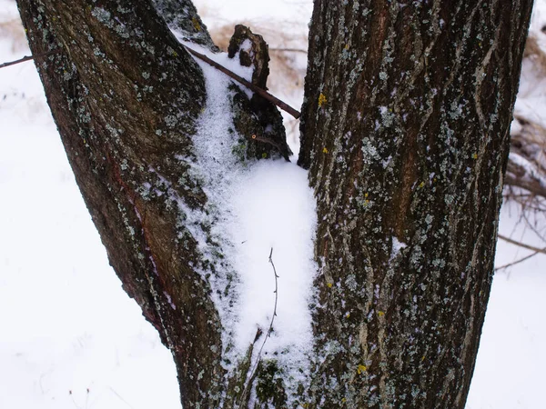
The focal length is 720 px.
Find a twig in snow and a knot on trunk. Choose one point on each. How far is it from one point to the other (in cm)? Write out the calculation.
Twig in snow: pixel (269, 329), depth ≈ 91.0 cm
Knot on trunk: pixel (256, 107), depth ≈ 96.4 cm
Gap across the image ≈ 29.0 cm
Depth gap = 96.4 - 91.0 = 5.4 cm
Distance = √(gap across the image² + depth gap²) = √(29.0² + 5.4²) = 29.5 cm
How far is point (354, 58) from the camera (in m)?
0.821
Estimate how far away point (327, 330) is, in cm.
89.5
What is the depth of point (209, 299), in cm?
92.1
